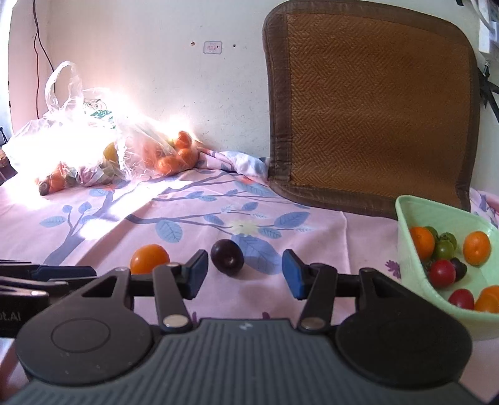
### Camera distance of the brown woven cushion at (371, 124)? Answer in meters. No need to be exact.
0.30 meters

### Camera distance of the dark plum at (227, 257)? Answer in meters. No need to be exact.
0.18 meters

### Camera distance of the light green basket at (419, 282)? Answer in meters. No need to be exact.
0.11 meters

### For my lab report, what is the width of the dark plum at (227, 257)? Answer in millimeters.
29 millimeters

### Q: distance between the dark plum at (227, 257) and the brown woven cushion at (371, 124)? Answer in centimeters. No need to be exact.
29 centimeters

